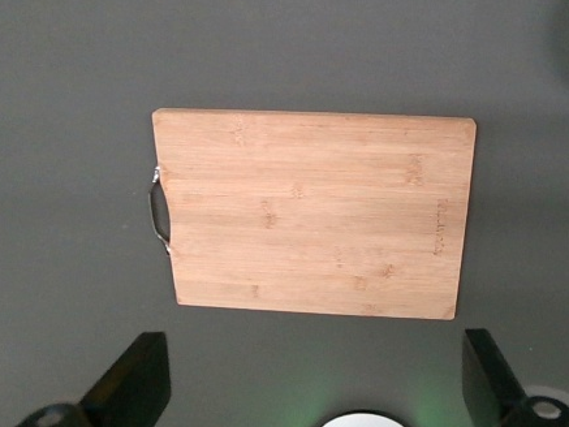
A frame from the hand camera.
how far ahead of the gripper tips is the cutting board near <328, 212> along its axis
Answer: around 38.3cm
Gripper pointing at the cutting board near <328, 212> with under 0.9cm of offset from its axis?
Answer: no
